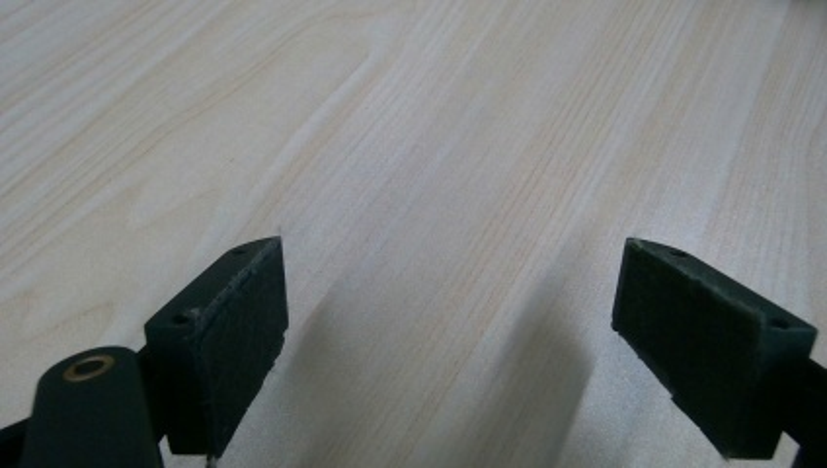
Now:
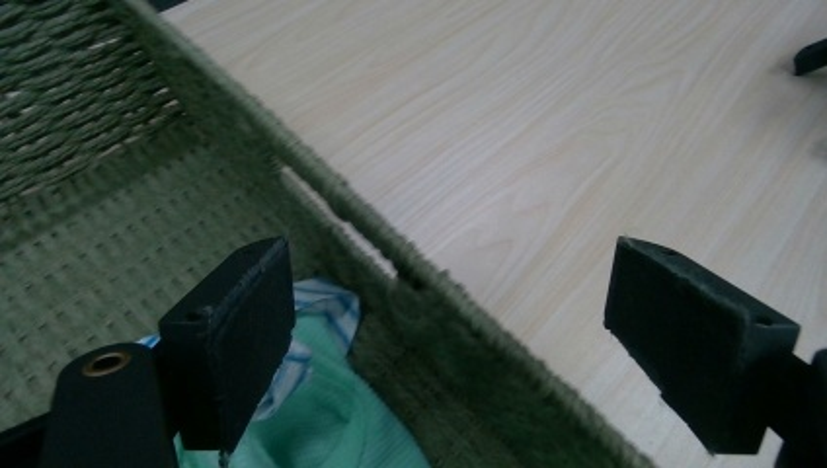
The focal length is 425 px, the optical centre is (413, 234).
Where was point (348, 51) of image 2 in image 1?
out of view
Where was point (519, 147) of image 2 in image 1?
[173, 79]
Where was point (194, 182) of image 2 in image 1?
out of view
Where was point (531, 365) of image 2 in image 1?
moved
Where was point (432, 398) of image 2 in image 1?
out of view
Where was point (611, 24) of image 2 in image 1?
out of view
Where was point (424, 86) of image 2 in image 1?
out of view
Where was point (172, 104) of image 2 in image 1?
out of view
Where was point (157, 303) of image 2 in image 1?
out of view
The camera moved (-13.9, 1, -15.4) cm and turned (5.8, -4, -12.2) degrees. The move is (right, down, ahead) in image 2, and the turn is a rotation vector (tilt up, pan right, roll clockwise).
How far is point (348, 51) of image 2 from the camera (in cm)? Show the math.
In image 1: out of view, so can't triangulate
Estimated depth ~ 35.4 cm
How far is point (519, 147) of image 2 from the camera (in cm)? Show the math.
In image 1: (173, 79)
Lens distortion: small
With the camera's turn undone = (173, 79) rotated by (-5.8, 4, 12.2) degrees = (249, 90)
Shift in x = 249 - 519 = -270 px
Pixels from centre = 249 - 413 = -164 px
Depth = (focal length * move right - pixels from centre * move ahead) / shift = (425 * (-13.9) - (-164) * (-15.4)) / (-270) = (-5907.5 - 2525.6) / (-270) = -8433.1 / (-270) = 31.2 cm
